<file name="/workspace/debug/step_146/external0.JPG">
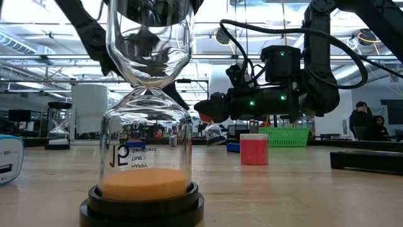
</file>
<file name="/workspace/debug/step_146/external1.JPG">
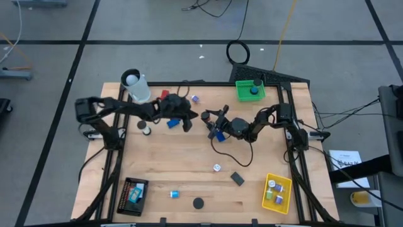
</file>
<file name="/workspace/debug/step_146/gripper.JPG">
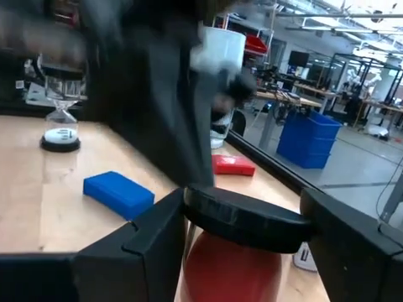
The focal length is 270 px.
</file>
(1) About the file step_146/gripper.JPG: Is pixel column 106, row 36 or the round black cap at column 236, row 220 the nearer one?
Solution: the round black cap at column 236, row 220
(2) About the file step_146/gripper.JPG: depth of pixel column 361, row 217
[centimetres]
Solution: 7.5 cm
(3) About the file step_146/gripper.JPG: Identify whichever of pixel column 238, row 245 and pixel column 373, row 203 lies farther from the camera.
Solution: pixel column 373, row 203
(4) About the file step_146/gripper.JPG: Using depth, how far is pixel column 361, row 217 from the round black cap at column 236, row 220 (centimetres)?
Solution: 3.6 cm
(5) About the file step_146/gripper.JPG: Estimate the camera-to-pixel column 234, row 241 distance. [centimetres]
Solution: 8.0 cm
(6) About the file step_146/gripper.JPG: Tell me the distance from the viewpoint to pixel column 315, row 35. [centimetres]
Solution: 491.7 cm
